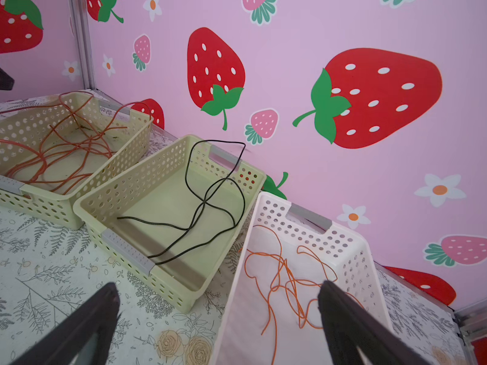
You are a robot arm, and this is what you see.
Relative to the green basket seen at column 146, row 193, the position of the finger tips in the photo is lower.
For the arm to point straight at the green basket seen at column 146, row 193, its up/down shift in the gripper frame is 13.1 cm down.
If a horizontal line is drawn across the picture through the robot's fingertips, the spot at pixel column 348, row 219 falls above it.
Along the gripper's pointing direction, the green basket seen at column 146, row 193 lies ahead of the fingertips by 30.4 cm.
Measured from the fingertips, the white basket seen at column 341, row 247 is 38.9 cm away.
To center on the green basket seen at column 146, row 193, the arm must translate left.
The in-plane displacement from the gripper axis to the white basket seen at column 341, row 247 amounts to 23.9 cm right and 20.3 cm down.
